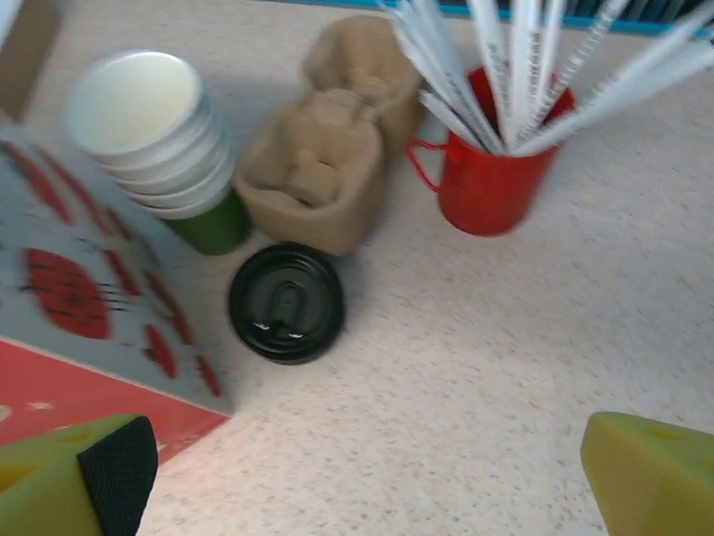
To check whether a tray fits between them, you run a ruler from the paper cup toward the plain brown carrier. Which way in the picture does it point, right or left?
(A) right (B) left
Answer: (A) right
In a horizontally flipped copy of this photo, is the plain brown carrier to the left or right of the paper cup?
(A) right (B) left
Answer: (B) left
Reading the photo as a north-up map, which of the paper cup or the glossy black lid would you reach first when walking in from its northern edge?
(A) the paper cup (B) the glossy black lid
Answer: (A) the paper cup
With a gradient filter shading the upper part of the frame, which of the plain brown carrier or the glossy black lid receives heavier shading?
(A) the glossy black lid (B) the plain brown carrier
Answer: (B) the plain brown carrier
